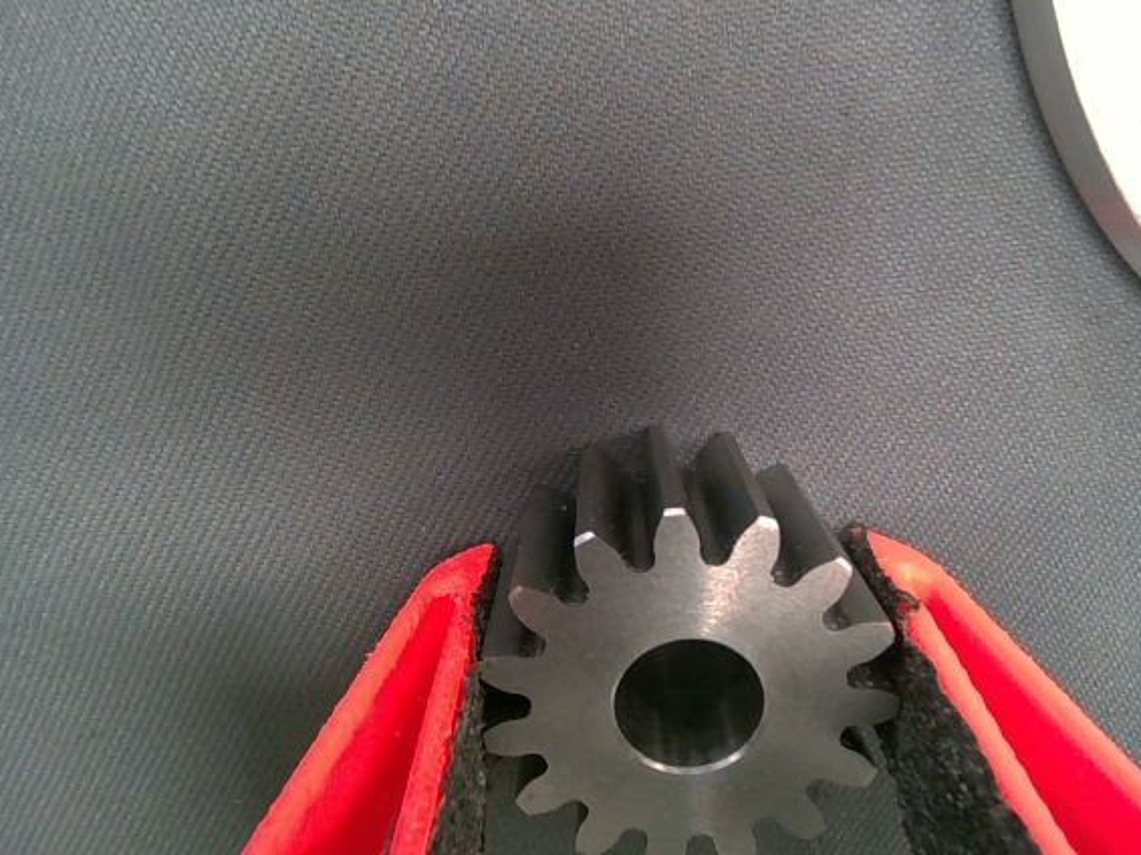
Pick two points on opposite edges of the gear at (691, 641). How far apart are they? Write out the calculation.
Actual size ≈ 3.9 cm
Opposite edges: (486, 641), (892, 641)
Apparent size = 892 − 486 = 406 px
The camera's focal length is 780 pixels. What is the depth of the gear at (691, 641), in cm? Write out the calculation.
Distance = focal length × actual size ÷ apparent size = 780 × 3.9 ÷ 406 = 7.5 cm
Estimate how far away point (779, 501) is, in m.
0.085
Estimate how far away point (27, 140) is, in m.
0.082
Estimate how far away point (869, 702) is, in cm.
7.5
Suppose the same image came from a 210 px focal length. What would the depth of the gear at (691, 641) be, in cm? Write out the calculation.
Distance = focal length × actual size ÷ apparent size = 210 × 3.9 ÷ 406 = 2.0 cm
